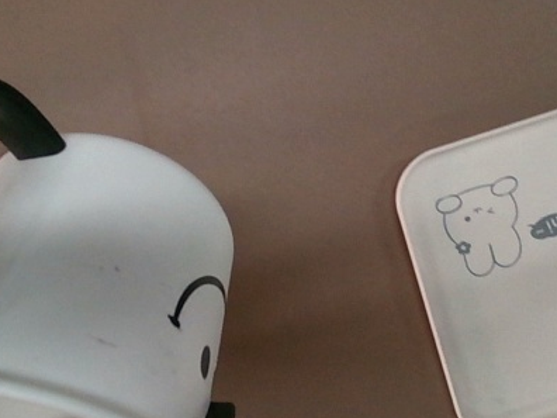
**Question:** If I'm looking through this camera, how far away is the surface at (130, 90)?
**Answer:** 371 mm

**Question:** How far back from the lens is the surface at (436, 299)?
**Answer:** 396 mm

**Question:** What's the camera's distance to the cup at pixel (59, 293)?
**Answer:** 118 mm

